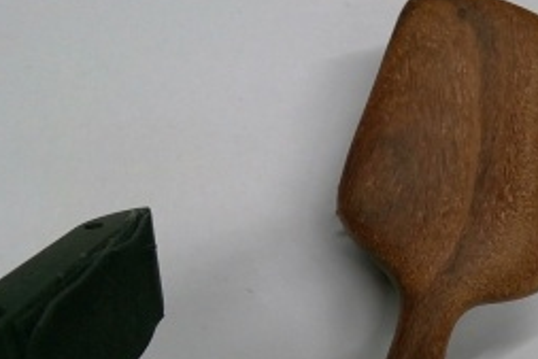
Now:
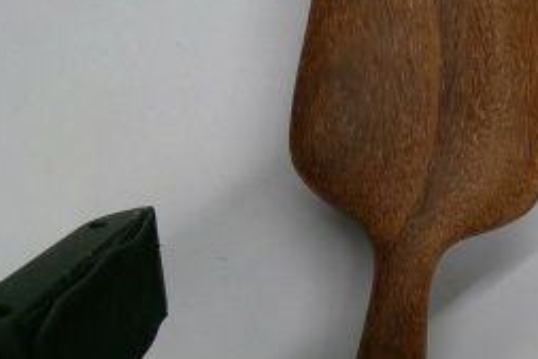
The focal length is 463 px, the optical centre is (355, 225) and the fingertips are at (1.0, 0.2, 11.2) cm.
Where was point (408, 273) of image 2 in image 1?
[432, 325]
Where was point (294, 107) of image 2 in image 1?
[347, 163]
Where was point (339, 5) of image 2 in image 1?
[399, 90]
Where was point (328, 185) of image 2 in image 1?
[369, 235]
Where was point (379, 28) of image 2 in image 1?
[432, 114]
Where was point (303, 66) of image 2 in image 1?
[360, 132]
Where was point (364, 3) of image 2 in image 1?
[421, 92]
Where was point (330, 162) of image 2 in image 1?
[375, 214]
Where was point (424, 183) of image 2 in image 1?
[456, 246]
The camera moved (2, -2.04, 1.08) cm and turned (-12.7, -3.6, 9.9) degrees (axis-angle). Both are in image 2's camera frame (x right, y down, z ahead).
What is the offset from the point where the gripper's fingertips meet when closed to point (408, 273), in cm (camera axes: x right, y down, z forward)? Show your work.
In image 1: (432, 325)
Lens distortion: small
With the camera's turn undone = (432, 325) rotated by (12.7, 3.6, -9.9) degrees = (468, 205)
Parallax in y = 205 − 273 = -68 px
Pixels from centre = 205 − 225 = -20 px
Depth = (focal length × move down − pixels from centre × move ahead) / parallax = (463 × (-2.04) − (-20) × 1.08) / (-68) = (-944.52 − (-21.6)) / (-68) = -922.92 / (-68) = 13.6 cm
Right of the camera = (x − centre x) × depth / focal length = (408 − 355) × 13.6 / 463 = 1.6 cm
Down from the camera = (y − centre y) × depth / focal length = (273 − 225) × 13.6 / 463 = 1.4 cm
Offset = (right, down, depth) − fingertips = (1.6, 1.4, 13.6) − (1.0, 0.2, 11.2) = (0.6, 1.2, 2.4) cm
Between the fingers? no
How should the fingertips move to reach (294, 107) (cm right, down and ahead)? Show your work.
In image 1: (347, 163)
Lens distortion: small
With the camera's turn undone = (347, 163) rotated by (12.7, 3.6, -9.9) degrees = (356, 54)
Parallax in x = 356 − 294 = 62 px
Pixels from centre = 356 − 355 = 1 px
Depth = (focal length × move right − pixels from centre × move ahead) / parallax = (463 × 2 − 1 × 1.08) / 62 = (926 − 1.08) / 62 = 924.92 / 62 = 14.9 cm
Right of the camera = (x − centre x) × depth / focal length = (294 − 355) × 14.9 / 463 = -2.0 cm
Down from the camera = (y − centre y) × depth / focal length = (107 − 225) × 14.9 / 463 = -3.8 cm
Offset = (right, down, depth) − fingertips = (-2.0, -3.8, 14.9) − (1.0, 0.2, 11.2) = (-3.0, -4.0, 3.7) cm
Between the fingers? no
